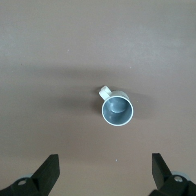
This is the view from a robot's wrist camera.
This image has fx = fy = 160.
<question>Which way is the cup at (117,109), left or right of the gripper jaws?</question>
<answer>Confirmed: right.</answer>
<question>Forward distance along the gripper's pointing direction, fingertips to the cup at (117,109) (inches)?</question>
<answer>13.9 in ahead.</answer>
